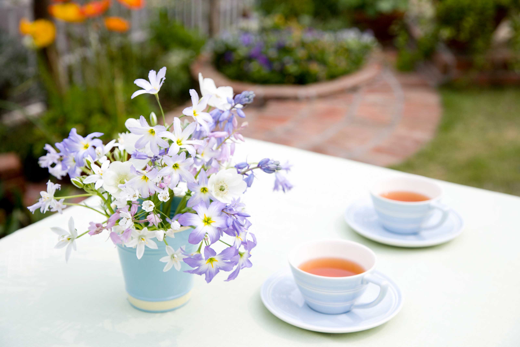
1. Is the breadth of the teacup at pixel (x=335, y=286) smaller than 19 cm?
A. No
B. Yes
B
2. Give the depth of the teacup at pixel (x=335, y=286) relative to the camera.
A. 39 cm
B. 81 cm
B
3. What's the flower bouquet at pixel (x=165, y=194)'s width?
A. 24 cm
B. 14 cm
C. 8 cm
A
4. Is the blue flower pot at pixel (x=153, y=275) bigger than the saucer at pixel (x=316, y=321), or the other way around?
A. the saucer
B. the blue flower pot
A
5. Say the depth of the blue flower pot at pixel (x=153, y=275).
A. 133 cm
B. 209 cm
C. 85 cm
C
